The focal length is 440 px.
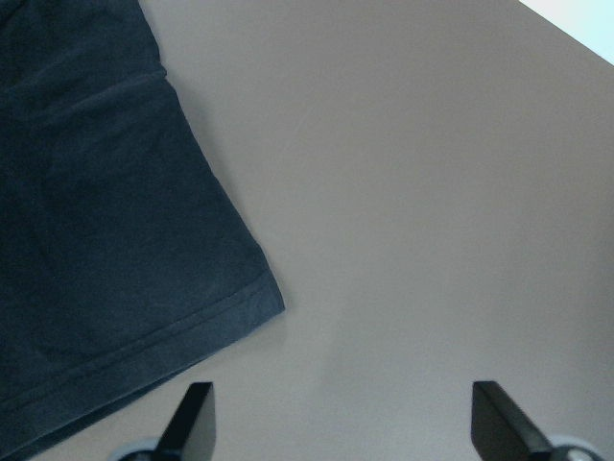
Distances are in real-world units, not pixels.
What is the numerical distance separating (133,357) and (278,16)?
239 millimetres

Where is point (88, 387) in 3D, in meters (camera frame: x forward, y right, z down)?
(0.224, -0.111, 0.080)

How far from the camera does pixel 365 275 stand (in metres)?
0.28

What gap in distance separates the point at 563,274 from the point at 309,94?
0.22 meters

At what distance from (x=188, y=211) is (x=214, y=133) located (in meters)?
0.05

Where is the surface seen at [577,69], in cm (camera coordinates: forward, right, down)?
(34.3, 20.9, -12.4)

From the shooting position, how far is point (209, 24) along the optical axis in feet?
0.96

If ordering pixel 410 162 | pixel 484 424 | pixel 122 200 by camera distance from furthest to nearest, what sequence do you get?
1. pixel 410 162
2. pixel 122 200
3. pixel 484 424

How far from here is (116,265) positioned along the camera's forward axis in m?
0.25

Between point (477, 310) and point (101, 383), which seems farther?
point (477, 310)

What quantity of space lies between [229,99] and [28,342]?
17.8 cm

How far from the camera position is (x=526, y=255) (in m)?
0.31

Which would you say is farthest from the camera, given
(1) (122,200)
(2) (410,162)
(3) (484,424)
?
(2) (410,162)

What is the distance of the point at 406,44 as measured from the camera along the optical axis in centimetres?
32.9

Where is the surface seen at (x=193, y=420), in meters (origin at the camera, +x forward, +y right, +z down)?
(0.114, -0.030, 0.049)

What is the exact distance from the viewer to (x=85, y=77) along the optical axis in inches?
10.87

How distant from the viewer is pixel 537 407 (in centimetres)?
28.0

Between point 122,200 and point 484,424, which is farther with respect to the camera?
point 122,200

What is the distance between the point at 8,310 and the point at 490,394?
233mm

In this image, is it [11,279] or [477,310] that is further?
[477,310]

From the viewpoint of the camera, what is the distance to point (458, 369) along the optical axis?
0.902 feet

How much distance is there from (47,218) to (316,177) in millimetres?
159

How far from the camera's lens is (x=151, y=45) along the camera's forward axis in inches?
11.37
